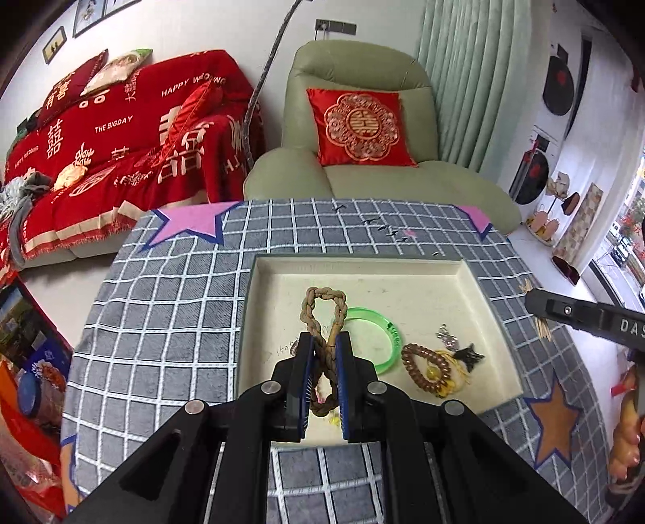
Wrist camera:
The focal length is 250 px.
| the spot at <427, 290> distance from lens | 31.5 cm |
| closer to camera (the dark charm @ <468, 355> vs the green armchair @ <359, 64>) | the dark charm |
| dist the green armchair @ <359, 64> to the dark charm @ <468, 355> | 123.4 cm |
| depth at the spot at <326, 277> | 31.4 cm |
